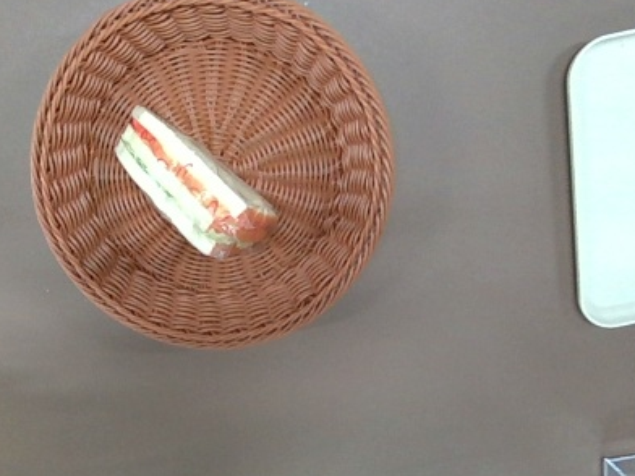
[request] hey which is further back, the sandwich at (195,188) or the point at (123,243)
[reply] the point at (123,243)
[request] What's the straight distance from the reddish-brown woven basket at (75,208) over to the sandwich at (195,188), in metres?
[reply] 0.134 metres
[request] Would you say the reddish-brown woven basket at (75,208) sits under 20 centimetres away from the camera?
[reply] no
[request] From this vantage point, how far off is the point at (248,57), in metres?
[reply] 0.530 metres
